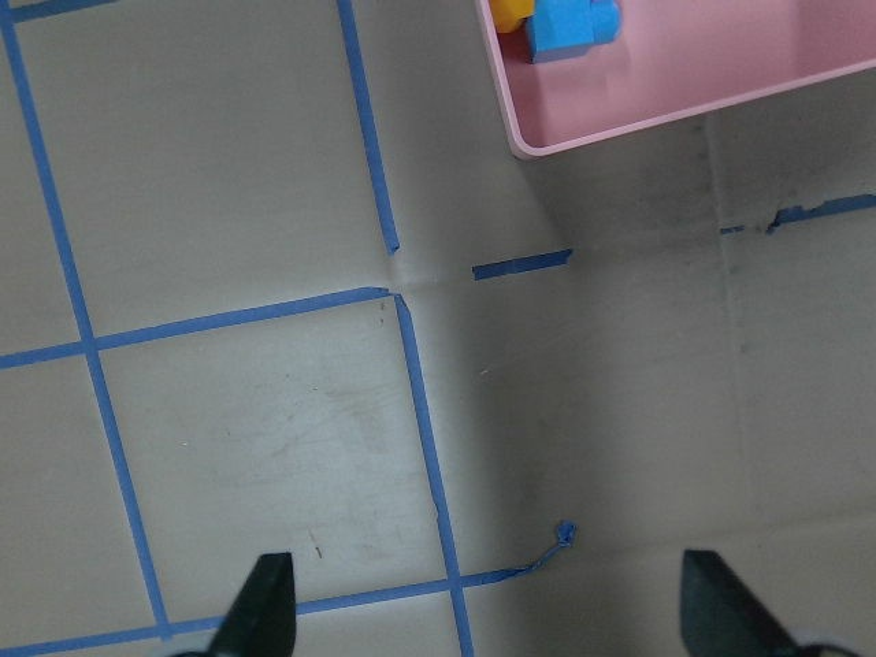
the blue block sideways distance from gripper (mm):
64 right
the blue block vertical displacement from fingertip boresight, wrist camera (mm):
222 up
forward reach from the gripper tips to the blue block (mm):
274
